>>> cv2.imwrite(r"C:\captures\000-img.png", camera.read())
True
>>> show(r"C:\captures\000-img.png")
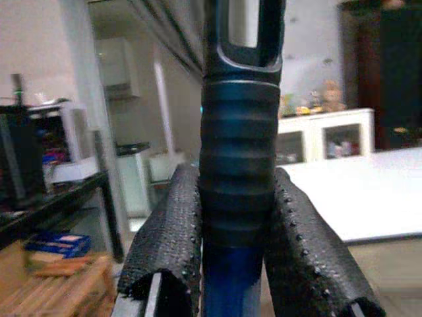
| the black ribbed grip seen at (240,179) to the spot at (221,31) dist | 0.039 metres |
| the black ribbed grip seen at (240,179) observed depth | 0.073 metres |
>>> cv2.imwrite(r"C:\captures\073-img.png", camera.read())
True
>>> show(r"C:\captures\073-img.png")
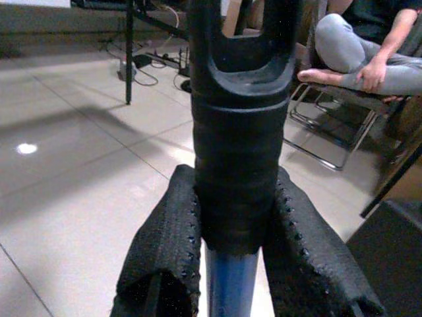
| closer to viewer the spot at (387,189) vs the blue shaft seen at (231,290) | The blue shaft seen at (231,290) |
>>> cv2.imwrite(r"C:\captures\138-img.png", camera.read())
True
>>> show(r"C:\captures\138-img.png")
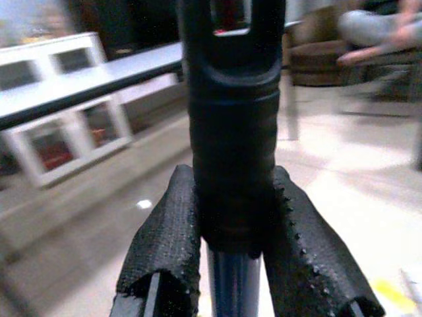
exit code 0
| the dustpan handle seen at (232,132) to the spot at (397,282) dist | 0.980 metres |
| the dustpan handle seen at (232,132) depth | 0.063 metres |
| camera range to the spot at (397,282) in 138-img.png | 0.785 metres |
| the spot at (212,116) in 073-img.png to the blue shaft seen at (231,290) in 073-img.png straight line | 0.068 metres |
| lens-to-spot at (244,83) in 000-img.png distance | 0.069 metres |
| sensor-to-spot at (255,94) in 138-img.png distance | 0.060 metres |
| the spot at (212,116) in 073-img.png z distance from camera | 0.061 metres |
